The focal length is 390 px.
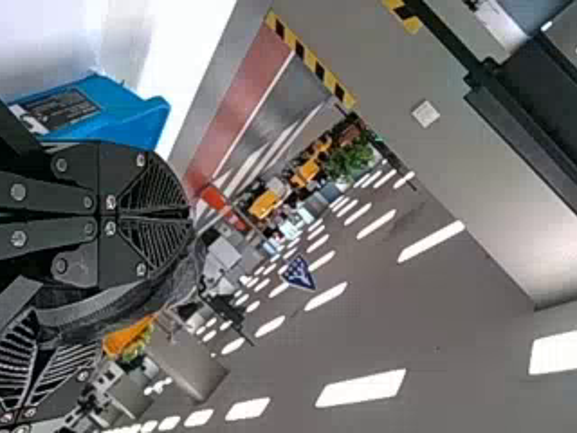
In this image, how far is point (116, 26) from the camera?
395 mm

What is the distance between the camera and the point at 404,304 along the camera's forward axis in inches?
168.03

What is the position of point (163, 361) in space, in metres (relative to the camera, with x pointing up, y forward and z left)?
(-2.750, 7.500, 2.357)

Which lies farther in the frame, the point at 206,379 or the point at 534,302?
the point at 206,379

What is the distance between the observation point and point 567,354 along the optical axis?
6.861ft

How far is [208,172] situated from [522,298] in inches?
140.09

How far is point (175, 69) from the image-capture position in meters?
0.556

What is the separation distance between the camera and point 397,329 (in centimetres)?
391.7

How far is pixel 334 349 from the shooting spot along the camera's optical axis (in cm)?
474.2

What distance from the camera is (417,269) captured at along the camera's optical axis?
4.746 m

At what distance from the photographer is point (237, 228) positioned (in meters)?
9.482

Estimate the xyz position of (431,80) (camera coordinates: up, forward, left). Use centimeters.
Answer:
(77.7, 217.1, -81.8)

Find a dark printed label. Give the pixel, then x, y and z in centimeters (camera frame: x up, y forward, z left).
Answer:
[65,109], at (10.1, 37.5, 20.8)

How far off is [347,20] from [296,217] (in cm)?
928.4

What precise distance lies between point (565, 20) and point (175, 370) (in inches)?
474.67

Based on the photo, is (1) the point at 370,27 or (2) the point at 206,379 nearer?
(1) the point at 370,27

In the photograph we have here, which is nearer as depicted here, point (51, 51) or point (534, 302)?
point (51, 51)

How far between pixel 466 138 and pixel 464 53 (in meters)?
1.020
